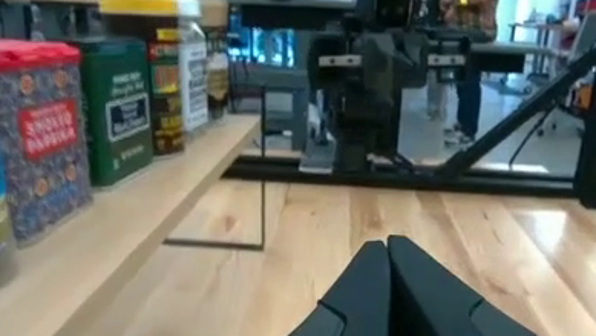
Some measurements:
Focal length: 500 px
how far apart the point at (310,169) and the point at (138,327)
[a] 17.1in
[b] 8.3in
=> [a]
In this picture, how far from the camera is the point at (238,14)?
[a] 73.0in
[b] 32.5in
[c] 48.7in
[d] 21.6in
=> [c]
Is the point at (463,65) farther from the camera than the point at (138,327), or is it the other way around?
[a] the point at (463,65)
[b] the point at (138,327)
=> [a]
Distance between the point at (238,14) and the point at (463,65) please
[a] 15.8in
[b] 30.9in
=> [b]
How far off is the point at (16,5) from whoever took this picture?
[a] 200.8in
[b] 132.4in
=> [b]
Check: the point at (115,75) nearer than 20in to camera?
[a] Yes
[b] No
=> [a]
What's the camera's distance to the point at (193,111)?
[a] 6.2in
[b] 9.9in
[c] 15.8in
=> [c]
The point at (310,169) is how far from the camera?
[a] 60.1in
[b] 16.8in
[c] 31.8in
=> [c]
